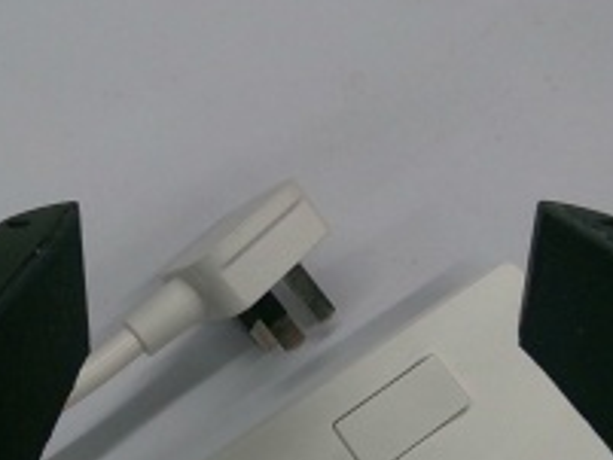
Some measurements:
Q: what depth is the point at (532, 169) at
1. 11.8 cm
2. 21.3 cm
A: 2.
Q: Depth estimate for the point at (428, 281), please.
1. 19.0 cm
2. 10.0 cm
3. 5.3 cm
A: 1.
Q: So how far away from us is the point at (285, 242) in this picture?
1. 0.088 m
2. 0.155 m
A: 2.
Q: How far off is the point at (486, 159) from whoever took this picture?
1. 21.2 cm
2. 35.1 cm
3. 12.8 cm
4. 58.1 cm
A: 1.
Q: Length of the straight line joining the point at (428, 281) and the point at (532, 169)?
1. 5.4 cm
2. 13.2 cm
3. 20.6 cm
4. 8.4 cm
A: 1.
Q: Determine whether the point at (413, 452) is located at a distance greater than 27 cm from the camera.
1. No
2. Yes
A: 1.
